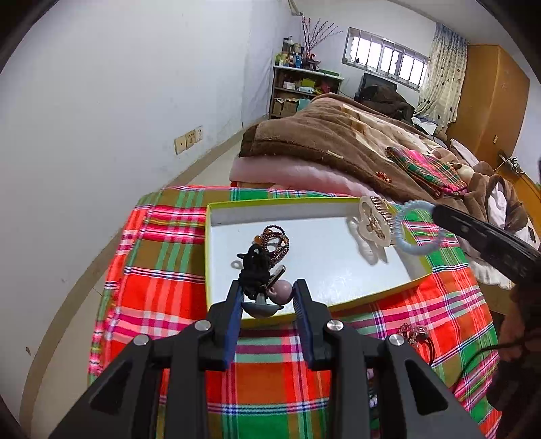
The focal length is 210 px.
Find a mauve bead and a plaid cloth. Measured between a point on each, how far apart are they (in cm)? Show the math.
Mauve bead: pixel (279, 293), depth ~ 10.9 cm
Plaid cloth: pixel (269, 395), depth ~ 14.1 cm
Gap across the image ~ 11.0 cm
Depth gap = 14.1 - 10.9 = 3.2 cm
Distance = sqrt(gap across the image**2 + depth gap**2) = sqrt(11.0**2 + 3.2**2) = 11.5 cm
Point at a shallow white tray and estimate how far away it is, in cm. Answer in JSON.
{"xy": [346, 270], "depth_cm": 23.9}
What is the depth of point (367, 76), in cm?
166.6
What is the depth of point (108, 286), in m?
0.187
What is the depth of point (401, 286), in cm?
19.5
